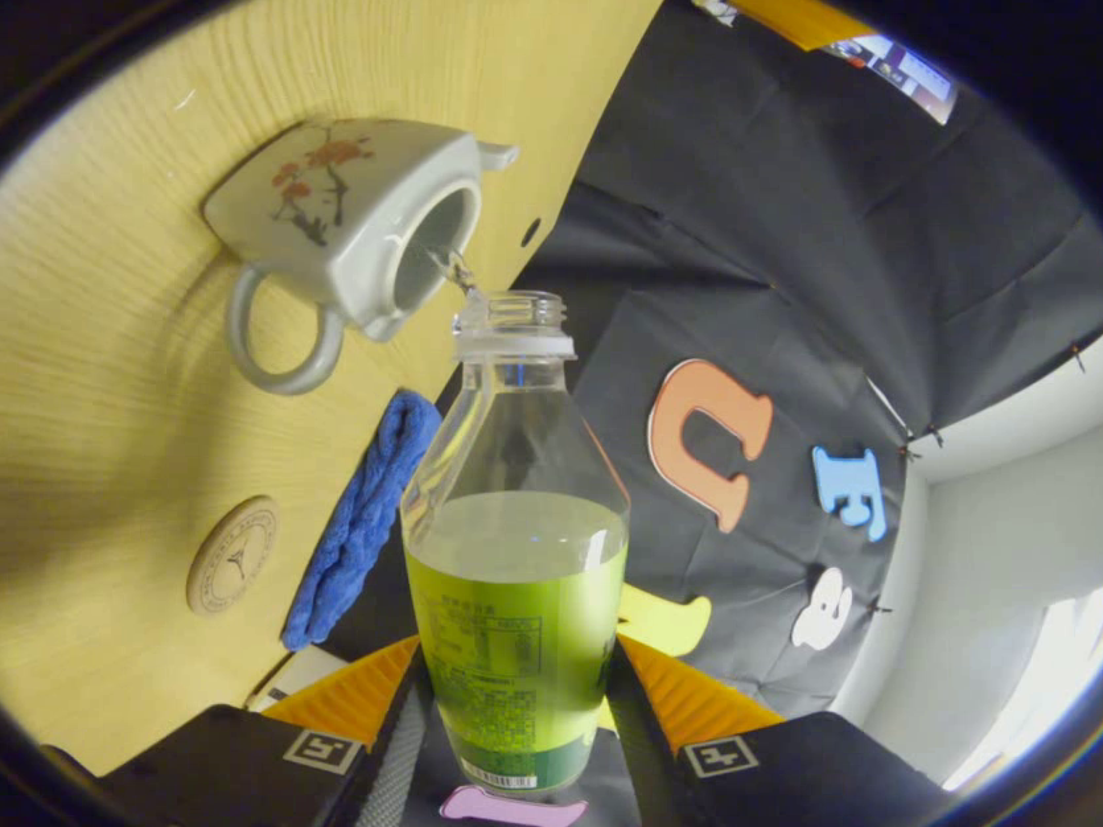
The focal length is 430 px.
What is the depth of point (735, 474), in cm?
81.4
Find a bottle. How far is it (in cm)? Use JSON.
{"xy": [517, 503], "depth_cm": 9.9}
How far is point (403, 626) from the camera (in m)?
0.59
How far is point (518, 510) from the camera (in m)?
0.10
